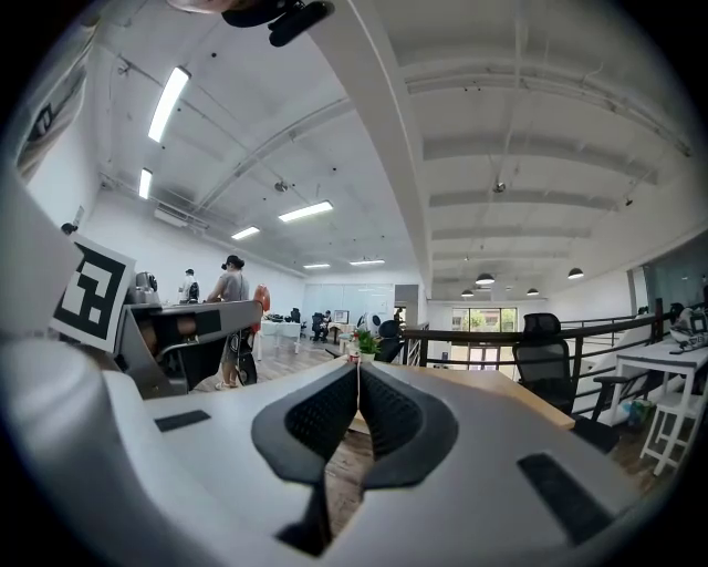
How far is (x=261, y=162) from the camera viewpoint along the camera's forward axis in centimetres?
221.5

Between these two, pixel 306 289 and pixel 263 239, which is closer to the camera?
pixel 263 239

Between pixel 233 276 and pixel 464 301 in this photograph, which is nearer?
pixel 233 276

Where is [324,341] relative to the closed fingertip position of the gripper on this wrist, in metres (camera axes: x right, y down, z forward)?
(-1.183, 2.102, 5.704)

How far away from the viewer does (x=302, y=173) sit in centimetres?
284.2

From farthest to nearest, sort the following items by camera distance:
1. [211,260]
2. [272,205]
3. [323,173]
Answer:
[211,260], [272,205], [323,173]

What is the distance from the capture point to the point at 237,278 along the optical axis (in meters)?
1.754

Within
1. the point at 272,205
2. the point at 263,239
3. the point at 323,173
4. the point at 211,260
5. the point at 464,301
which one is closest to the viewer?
the point at 323,173

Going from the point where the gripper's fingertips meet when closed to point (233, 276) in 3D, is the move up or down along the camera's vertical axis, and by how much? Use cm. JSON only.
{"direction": "up", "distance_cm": 12.3}

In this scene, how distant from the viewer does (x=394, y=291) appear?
6.155m

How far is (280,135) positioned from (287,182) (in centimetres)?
133.9

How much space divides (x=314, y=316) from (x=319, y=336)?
29.98 inches

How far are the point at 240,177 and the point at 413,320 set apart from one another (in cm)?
640.4

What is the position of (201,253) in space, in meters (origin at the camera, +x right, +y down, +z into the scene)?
(-4.819, -0.902, 4.045)

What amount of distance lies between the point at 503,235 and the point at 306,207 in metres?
5.192

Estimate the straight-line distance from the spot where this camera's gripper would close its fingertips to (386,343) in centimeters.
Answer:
133.3

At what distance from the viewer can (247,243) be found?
5.238m

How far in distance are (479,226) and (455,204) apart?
145.3 centimetres

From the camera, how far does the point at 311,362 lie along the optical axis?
3425 mm

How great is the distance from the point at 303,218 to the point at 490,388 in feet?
16.468

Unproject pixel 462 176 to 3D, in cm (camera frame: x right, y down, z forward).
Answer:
(200.5, -200.9, 256.8)

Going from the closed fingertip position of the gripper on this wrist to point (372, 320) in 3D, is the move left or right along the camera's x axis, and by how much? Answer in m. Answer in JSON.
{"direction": "right", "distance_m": 0.241}

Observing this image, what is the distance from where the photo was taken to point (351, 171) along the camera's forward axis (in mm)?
2789

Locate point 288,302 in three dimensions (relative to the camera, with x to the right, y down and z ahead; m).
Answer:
(-2.773, 0.829, 6.381)

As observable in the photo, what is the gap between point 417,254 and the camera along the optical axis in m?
2.666

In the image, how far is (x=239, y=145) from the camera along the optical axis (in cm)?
191.2

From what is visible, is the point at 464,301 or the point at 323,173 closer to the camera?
the point at 323,173
